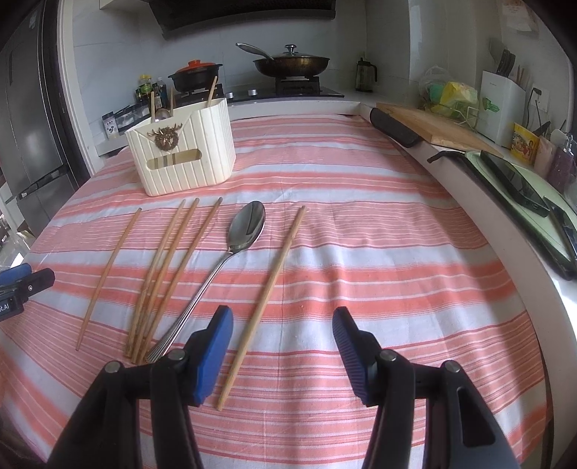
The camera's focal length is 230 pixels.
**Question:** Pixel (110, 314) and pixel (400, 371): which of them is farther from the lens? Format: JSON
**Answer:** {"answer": "pixel (110, 314)"}

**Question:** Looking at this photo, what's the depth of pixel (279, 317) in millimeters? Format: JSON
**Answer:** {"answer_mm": 178}

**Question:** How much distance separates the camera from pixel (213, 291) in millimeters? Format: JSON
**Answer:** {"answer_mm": 198}

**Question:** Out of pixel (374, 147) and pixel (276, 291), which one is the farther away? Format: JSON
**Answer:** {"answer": "pixel (374, 147)"}

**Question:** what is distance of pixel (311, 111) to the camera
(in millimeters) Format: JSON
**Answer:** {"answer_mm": 670}

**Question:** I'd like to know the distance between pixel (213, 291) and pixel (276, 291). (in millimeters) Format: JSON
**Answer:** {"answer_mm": 58}

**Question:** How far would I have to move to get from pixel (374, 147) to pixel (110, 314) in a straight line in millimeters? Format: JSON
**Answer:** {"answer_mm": 539}

